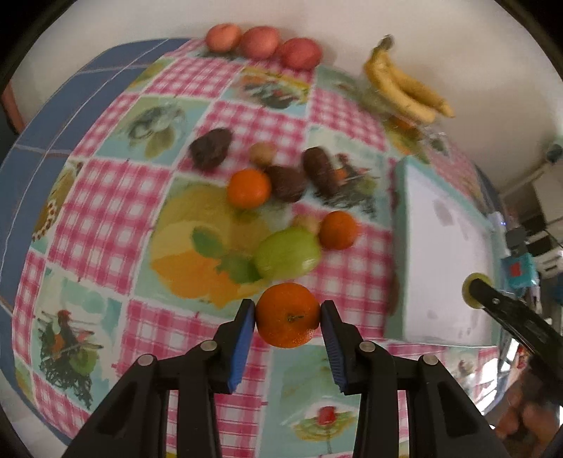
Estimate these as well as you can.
**the green fruit at x=290, y=253, width
a: 9.9 cm b: 2.5 cm c: 5.0 cm**
c

**distance camera the dark wrinkled fruit at x=208, y=150
a: 37.4 cm b: 25.0 cm c: 16.8 cm**
c

**What distance separates the green fruit at x=290, y=253 from the camera?
a: 106.4 cm b: 56.0 cm c: 15.5 cm d: 29.5 cm**
c

